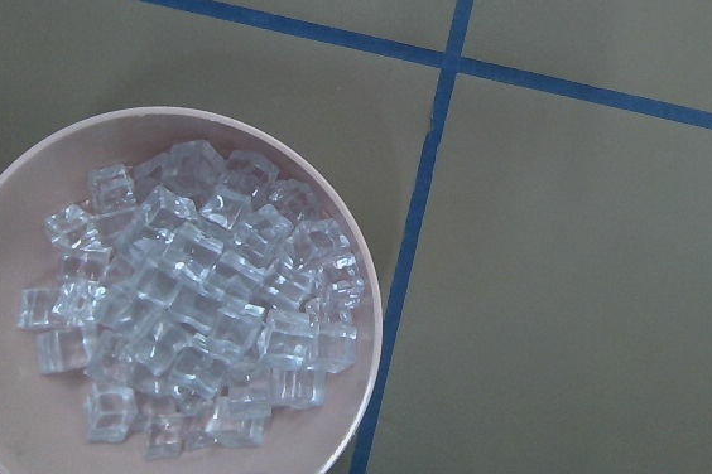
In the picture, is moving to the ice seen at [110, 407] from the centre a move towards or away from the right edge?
away from
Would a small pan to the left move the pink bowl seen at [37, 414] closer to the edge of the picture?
no
